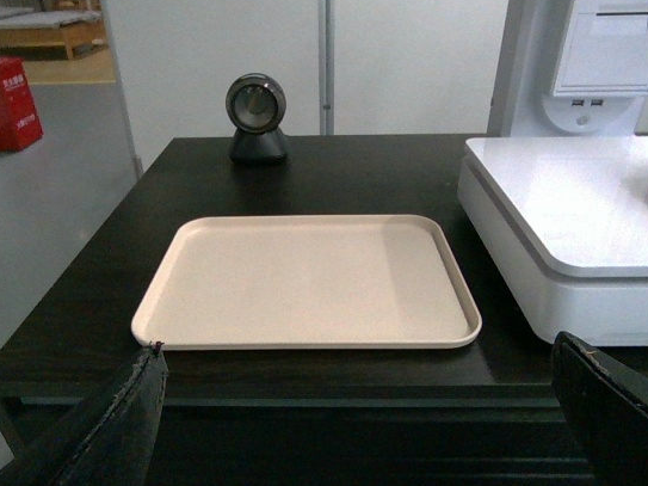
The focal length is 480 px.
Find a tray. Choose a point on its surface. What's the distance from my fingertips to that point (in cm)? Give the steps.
Where the fingertips would meet: at (353, 349), depth ≈ 10.0 cm
Tray: at (343, 281), depth ≈ 47.8 cm
Ahead = object depth − fingertip depth = 47.8 − 10.0 = 37.8 cm
Right of the fingertips ≈ 2.2 cm
Down from the fingertips ≈ 1.7 cm
Total distance = √(ahead² + right² + down²) = √(37.8² + 2.2² + 1.7²) = 37.9 cm
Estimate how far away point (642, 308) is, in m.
0.351
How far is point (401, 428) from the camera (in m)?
0.376
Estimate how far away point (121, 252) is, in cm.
53.9
